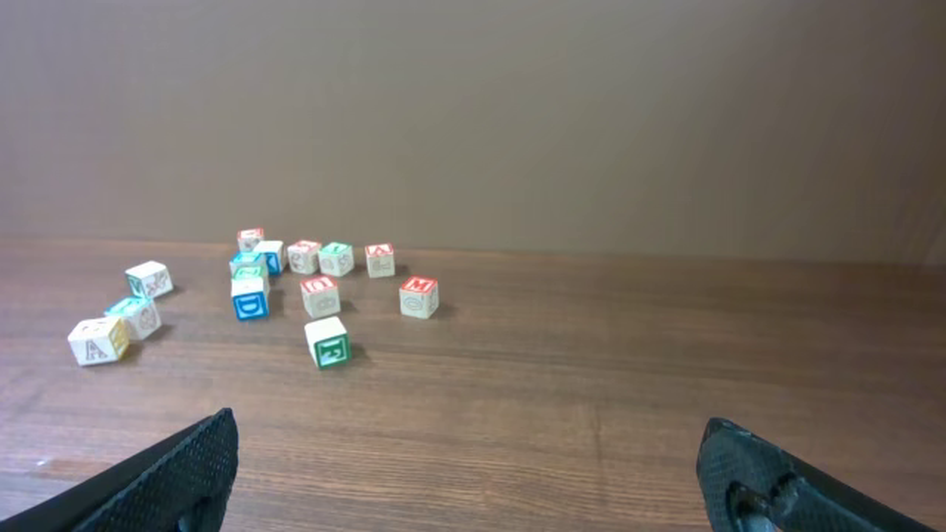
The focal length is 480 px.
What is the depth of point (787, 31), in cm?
49.9
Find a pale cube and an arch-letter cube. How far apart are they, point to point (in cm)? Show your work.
Pale cube: pixel (150, 278), depth ≈ 51.6 cm
Arch-letter cube: pixel (327, 334), depth ≈ 40.7 cm
Gap across the image ≈ 23.0 cm
Depth gap = 51.6 - 40.7 = 10.9 cm
Straight-line distance = sqrt(gap across the image^2 + depth gap^2) = sqrt(23.0^2 + 10.9^2) = 25.5 cm
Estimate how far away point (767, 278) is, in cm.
56.5
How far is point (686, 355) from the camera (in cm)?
42.9
